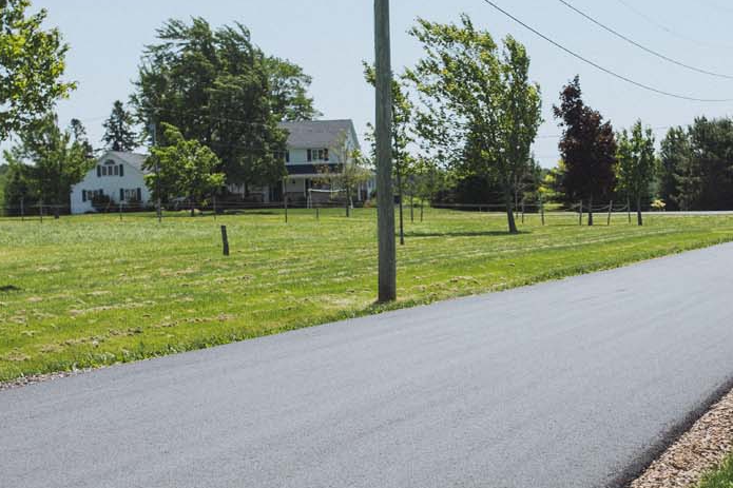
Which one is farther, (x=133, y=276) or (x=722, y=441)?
(x=133, y=276)

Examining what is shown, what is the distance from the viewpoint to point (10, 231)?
4623cm

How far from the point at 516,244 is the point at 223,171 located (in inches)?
1821

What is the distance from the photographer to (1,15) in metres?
20.5

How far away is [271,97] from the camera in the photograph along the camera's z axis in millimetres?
81895

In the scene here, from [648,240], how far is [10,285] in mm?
19719

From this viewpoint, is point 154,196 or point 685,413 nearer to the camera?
point 685,413

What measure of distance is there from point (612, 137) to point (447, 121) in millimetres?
9288

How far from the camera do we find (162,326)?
13.2m

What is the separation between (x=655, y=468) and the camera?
5.91 metres

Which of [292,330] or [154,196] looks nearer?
[292,330]

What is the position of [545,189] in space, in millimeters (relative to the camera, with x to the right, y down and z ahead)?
(11460, -3478, 57872)

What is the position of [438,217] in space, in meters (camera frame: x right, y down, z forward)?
(4.71, -1.65, 59.14)

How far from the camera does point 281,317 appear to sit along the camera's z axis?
45.6 feet

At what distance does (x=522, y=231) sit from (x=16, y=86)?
88.8ft

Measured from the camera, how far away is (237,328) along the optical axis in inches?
506

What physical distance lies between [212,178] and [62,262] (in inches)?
1481

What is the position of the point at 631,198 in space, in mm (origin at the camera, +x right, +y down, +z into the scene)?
(18222, -3146, 61805)

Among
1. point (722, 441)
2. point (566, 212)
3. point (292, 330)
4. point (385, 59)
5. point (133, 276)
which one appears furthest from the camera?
point (566, 212)

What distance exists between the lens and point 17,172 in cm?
8424

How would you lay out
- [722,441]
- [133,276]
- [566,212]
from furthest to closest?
1. [566,212]
2. [133,276]
3. [722,441]

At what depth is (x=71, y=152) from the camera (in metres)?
83.6

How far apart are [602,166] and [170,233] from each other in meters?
21.4
